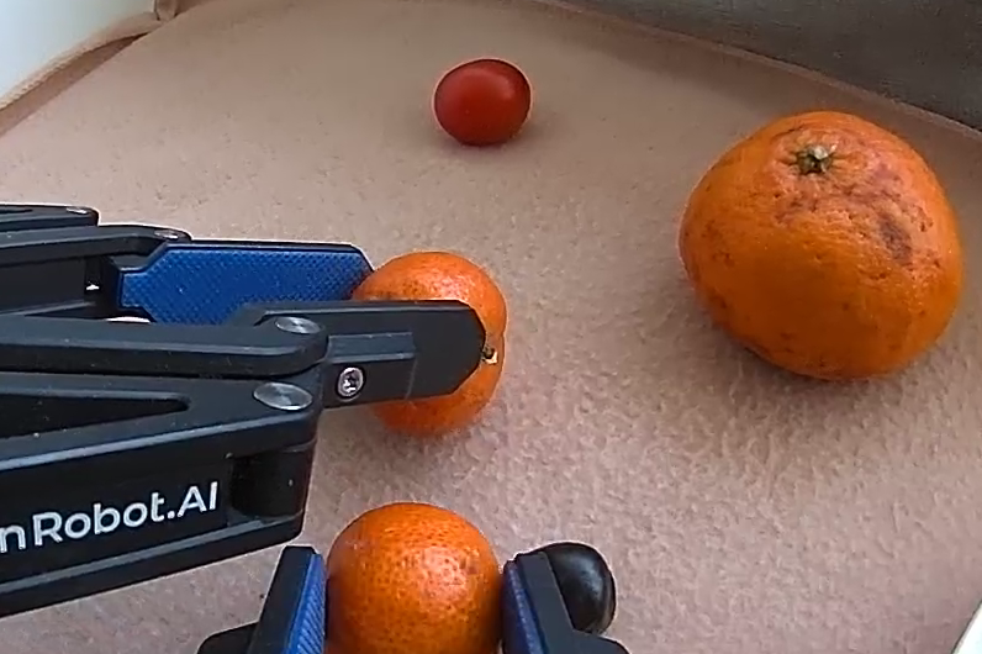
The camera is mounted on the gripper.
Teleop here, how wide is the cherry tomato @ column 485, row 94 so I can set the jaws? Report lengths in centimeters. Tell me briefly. Close to 3.3 cm.
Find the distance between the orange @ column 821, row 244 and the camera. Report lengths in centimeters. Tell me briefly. 14.4 cm from the camera.
